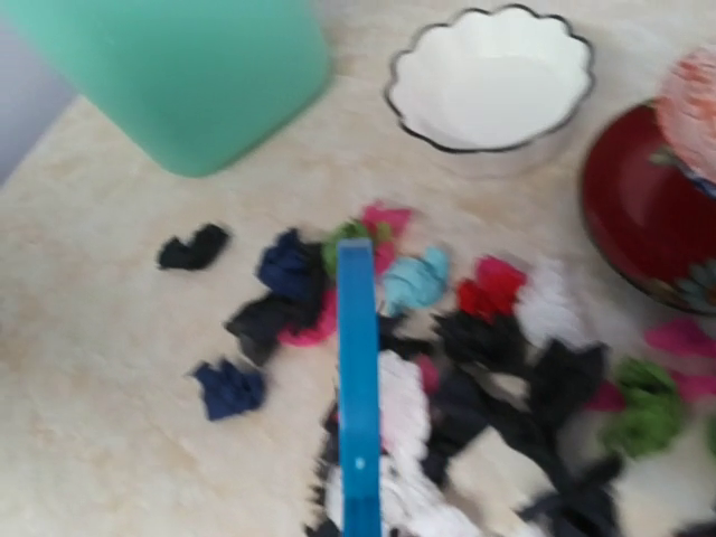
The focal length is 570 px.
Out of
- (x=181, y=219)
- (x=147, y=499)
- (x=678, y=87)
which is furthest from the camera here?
(x=181, y=219)

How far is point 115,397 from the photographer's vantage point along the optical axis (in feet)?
1.30

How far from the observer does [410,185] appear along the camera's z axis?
396 millimetres

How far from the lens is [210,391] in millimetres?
353

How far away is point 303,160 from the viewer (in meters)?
0.44

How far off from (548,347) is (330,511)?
0.14m

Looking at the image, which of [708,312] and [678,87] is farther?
[678,87]

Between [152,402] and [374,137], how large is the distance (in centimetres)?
25.4

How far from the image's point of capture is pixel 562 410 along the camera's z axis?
25.3cm

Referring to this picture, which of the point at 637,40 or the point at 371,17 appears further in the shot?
the point at 371,17

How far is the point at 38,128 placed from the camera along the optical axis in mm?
648

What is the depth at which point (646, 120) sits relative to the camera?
0.34 m

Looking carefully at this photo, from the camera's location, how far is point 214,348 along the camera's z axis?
387 millimetres

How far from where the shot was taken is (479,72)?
415 millimetres

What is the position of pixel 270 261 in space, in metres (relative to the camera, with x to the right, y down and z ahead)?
(-0.056, -0.005, 0.385)

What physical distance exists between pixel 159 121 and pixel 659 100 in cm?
33.8

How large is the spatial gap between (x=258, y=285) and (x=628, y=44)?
0.33 m

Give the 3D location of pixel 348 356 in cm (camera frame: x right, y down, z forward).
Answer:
(-0.1, 1.7, 11.1)

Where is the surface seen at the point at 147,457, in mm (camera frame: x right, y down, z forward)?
(-139, 127, 363)

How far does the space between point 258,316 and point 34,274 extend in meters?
0.29

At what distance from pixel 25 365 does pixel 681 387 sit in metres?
0.49

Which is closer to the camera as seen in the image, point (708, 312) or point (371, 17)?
point (708, 312)

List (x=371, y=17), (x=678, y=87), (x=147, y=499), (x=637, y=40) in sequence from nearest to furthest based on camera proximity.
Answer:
1. (x=678, y=87)
2. (x=147, y=499)
3. (x=637, y=40)
4. (x=371, y=17)
